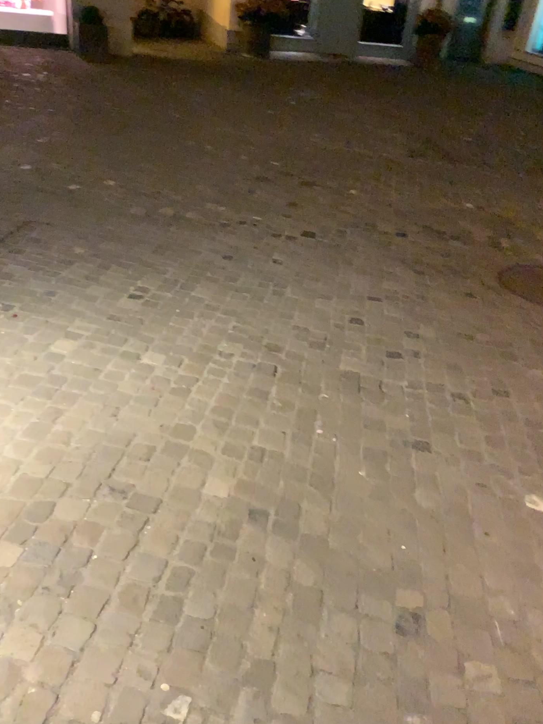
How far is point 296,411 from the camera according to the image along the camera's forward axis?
262cm

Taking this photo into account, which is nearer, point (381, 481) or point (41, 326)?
point (381, 481)

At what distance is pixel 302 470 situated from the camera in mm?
2303

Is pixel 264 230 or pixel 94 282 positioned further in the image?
pixel 264 230

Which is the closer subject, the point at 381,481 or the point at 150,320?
the point at 381,481

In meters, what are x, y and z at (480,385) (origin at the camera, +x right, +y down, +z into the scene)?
(1.01, 0.11, 2.98)

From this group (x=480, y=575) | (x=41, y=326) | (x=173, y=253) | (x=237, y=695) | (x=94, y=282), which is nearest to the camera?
(x=237, y=695)

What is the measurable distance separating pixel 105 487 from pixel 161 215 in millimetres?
2824

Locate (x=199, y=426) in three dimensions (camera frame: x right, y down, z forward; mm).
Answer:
(-284, 254, 2452)

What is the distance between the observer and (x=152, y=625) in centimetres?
167

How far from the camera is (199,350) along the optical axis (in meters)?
2.97

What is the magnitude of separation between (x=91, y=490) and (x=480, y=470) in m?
1.46

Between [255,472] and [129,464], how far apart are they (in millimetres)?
451

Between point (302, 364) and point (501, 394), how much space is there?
3.15ft

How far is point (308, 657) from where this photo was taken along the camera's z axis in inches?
64.6

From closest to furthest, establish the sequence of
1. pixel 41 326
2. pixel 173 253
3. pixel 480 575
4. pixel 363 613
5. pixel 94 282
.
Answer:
pixel 363 613, pixel 480 575, pixel 41 326, pixel 94 282, pixel 173 253

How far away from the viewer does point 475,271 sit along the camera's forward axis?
14.2ft

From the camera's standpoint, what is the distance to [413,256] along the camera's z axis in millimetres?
4377

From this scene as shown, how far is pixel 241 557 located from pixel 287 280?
2212mm

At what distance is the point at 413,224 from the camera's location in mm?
4859

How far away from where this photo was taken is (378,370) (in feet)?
9.79

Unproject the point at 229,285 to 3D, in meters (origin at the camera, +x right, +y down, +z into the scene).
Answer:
(-0.25, -0.45, 3.65)

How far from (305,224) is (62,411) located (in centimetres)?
270
